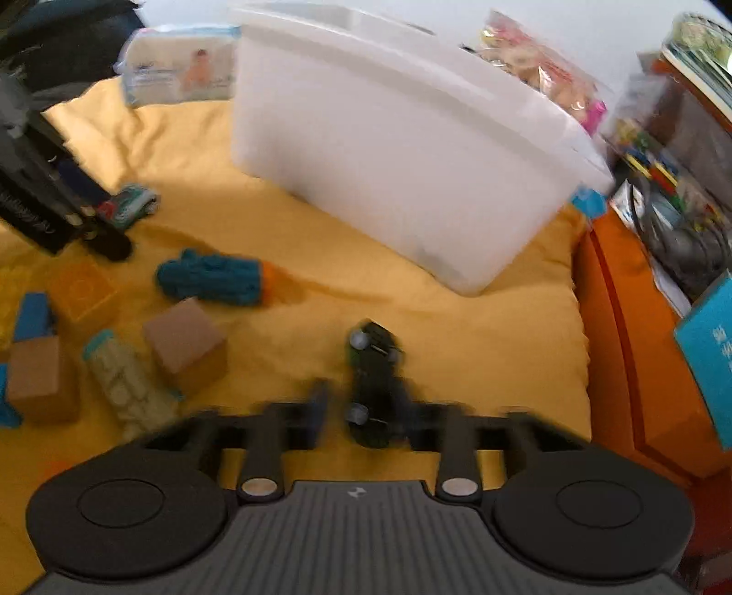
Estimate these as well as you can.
Query: How much larger is the depth of the spot at pixel (448, 299) than that of the cream toy at (128, 385)? Say it as you would aloud.
Result: Eleven centimetres
Query: Compared with the spot at pixel (216, 79), is the small dark green toy car at (373, 389) closer to the camera?
Result: Yes
Query: what is distance of the spot at pixel (326, 105) to the camera
Say it as you would aloud.
Result: Nineteen centimetres
Query: What's the length of the vector from the cream toy at (128, 385) to the small dark green toy car at (373, 389)? Say it as you would aloud.
Result: Eleven centimetres
Query: How far is the spot at pixel (600, 317) from where the picture was taken? Say it as you would aloud.
Result: Twenty-seven centimetres
Query: What's the range from the camera to the spot at pixel (395, 182)? Say it as you would aloud.
Result: Twenty-one centimetres
